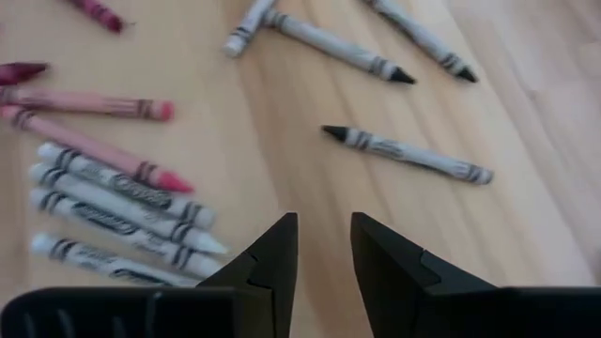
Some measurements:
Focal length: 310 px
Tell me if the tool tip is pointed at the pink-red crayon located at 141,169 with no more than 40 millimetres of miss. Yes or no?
No
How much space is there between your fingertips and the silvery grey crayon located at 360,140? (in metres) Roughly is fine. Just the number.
0.06
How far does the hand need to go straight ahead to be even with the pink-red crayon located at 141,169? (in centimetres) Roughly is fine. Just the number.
3
